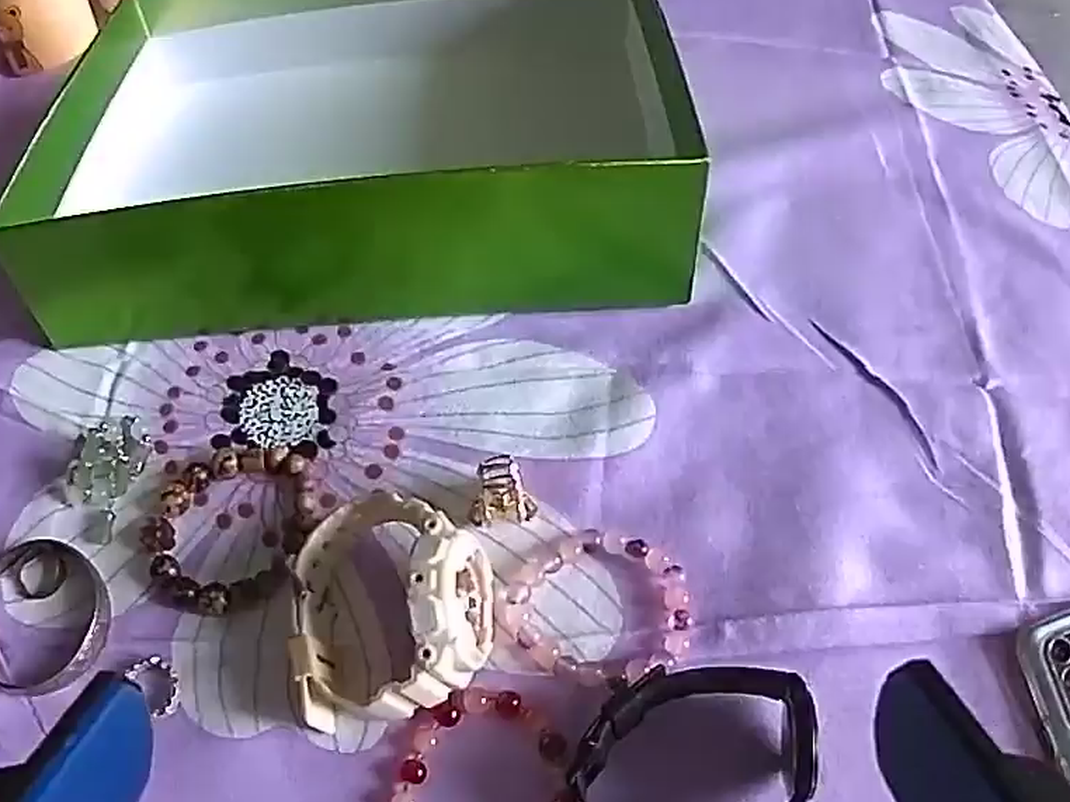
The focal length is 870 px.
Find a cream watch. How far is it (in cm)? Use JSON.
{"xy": [450, 580], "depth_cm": 23.6}
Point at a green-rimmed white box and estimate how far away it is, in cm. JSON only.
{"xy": [395, 131], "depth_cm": 41.2}
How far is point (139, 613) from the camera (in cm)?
27.4
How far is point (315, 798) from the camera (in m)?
0.237
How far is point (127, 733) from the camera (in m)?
0.103
